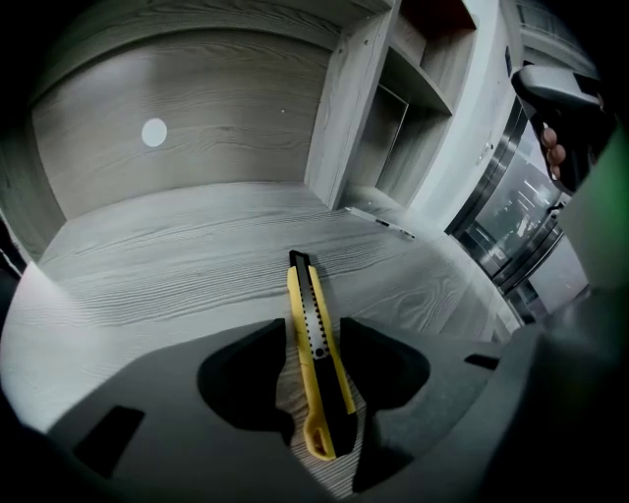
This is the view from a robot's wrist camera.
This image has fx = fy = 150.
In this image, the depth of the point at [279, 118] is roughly 21.9 centimeters.
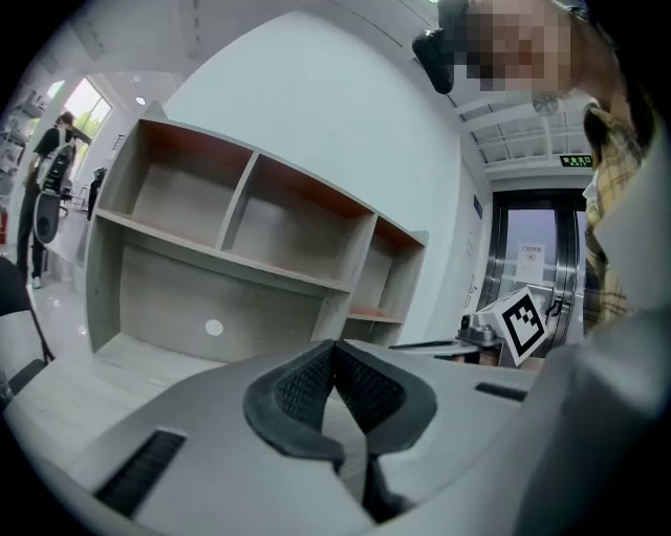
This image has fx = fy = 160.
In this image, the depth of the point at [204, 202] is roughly 32.1 centimeters.
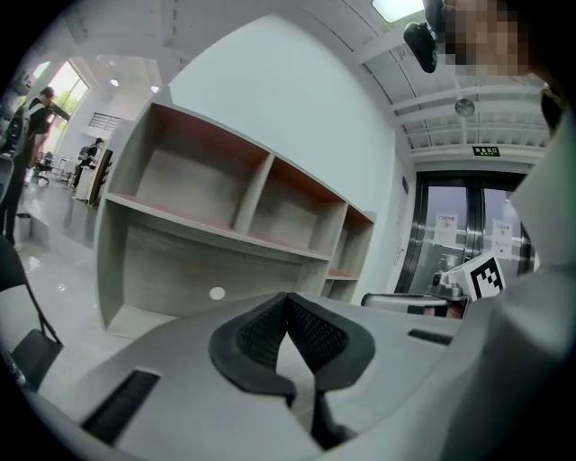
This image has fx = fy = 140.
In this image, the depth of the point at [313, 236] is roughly 55.1 centimeters.
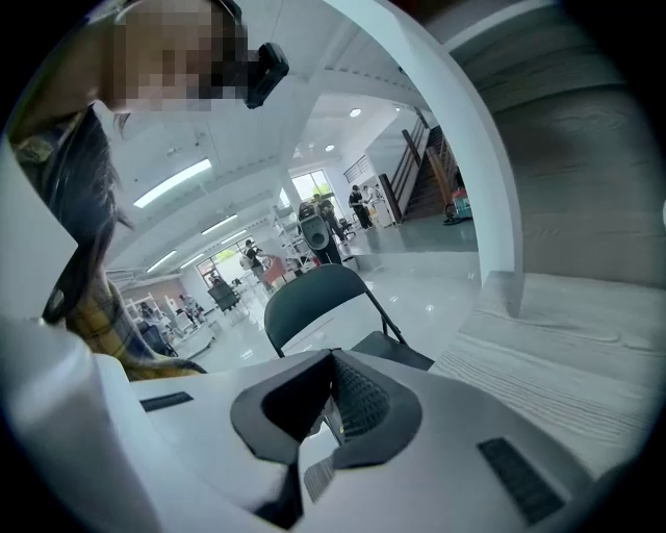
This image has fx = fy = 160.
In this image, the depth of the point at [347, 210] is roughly 466.1 centimeters.
